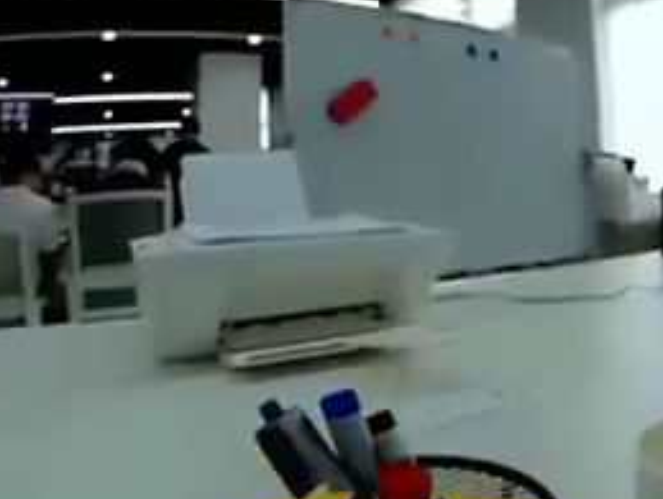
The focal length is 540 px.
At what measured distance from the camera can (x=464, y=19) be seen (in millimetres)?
3896

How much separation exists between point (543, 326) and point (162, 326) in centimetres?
53.7

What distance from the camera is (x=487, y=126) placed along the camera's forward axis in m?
1.262

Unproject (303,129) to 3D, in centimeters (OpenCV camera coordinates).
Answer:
(-5.8, -24.1, 106.6)

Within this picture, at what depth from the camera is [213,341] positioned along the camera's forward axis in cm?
68.2

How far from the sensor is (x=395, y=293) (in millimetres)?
792

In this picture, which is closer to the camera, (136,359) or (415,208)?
(136,359)

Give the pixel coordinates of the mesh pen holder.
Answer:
[503,482]

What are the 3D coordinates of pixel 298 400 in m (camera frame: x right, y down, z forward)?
(-0.035, 0.153, 0.534)

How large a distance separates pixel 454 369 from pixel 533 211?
0.875m

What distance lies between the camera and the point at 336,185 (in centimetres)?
110.4

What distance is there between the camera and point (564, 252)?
4.628 ft

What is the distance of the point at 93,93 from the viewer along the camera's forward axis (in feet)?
16.101

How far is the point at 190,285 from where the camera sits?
64.1cm

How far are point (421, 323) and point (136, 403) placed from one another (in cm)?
46.0

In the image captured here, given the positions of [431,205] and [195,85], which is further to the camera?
[195,85]

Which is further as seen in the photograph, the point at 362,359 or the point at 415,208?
the point at 415,208

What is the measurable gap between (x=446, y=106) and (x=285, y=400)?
888 mm
